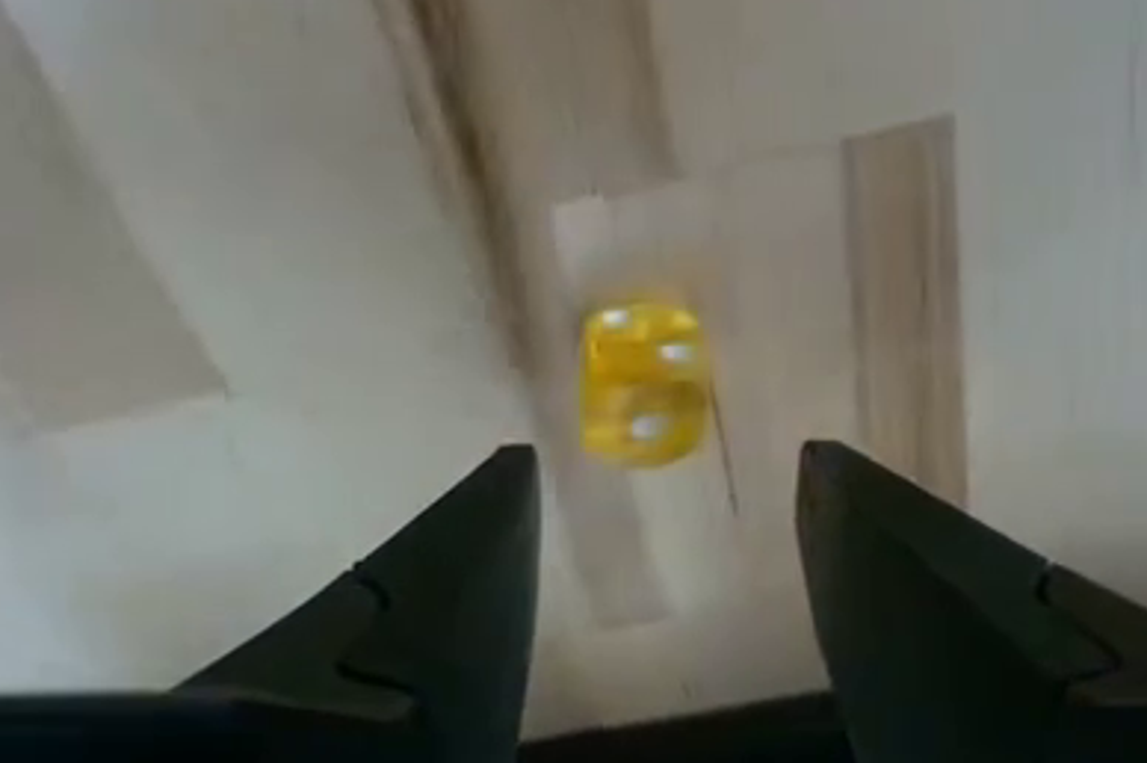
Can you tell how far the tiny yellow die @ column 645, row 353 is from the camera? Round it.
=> 0.11 m
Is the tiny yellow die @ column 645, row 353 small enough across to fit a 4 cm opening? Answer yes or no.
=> yes
